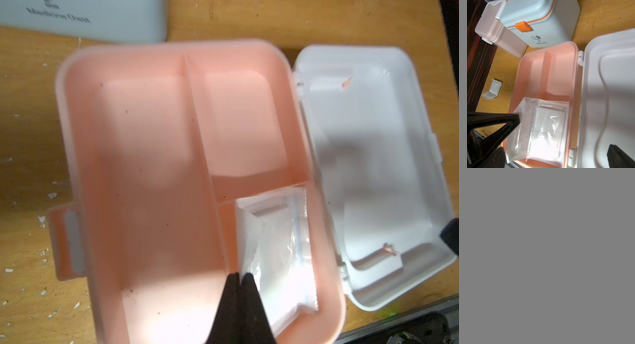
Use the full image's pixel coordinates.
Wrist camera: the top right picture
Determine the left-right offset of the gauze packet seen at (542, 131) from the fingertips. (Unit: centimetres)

left: 2.2 cm

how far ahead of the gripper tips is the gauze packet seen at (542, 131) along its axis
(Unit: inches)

2.6 in

